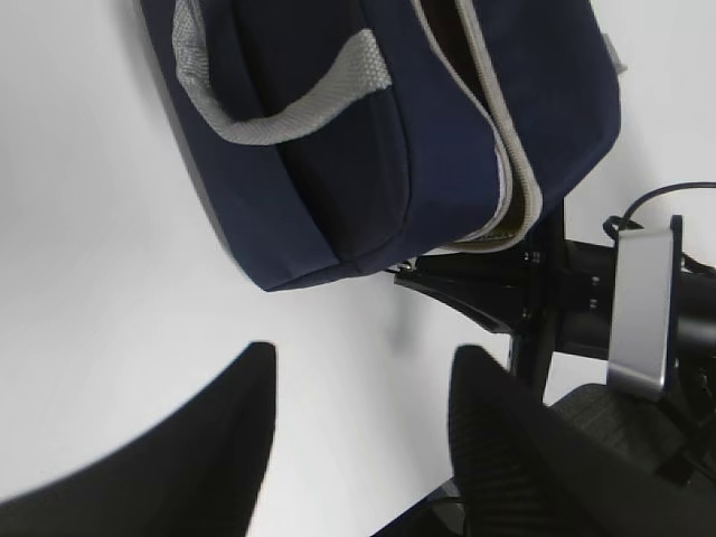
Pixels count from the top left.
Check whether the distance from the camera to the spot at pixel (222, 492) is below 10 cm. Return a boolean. True
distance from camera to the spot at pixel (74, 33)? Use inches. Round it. Close to 14 in.
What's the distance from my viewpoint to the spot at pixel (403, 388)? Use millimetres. The spot at pixel (403, 388) sits about 413 mm away.
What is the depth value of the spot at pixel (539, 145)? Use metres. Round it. Approximately 0.22 m.
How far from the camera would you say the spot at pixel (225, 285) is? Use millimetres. The camera is 372 mm from the spot at pixel (225, 285).
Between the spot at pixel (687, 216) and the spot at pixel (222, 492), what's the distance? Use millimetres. About 561 mm.
